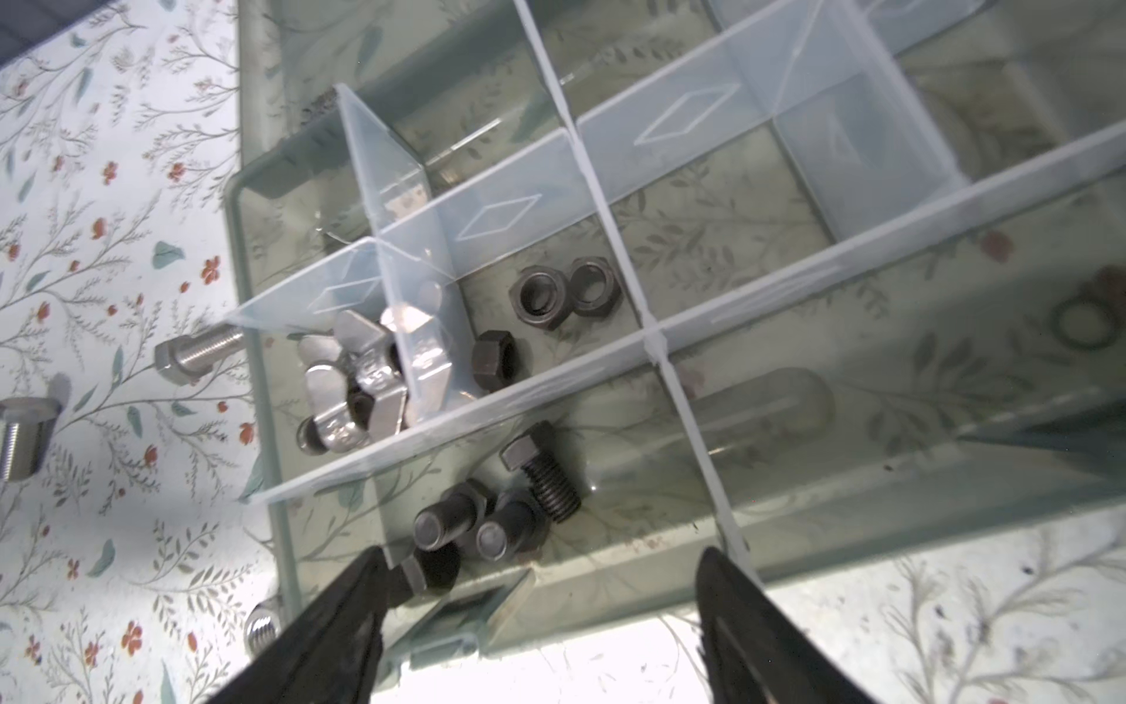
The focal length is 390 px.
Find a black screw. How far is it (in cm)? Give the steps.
Position in the image: (525, 456)
Opposite edges: (520, 435), (578, 509)
Apparent size = sqrt((578 - 520)^2 + (509 - 435)^2) = 94 px
Actual size ≈ 3.4 cm
Distance = focal length * actual size / apparent size = 390 * 3.4 / 94 = 14.1 cm
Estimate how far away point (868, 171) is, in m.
0.113
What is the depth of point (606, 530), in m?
0.154
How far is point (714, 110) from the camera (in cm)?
13.5
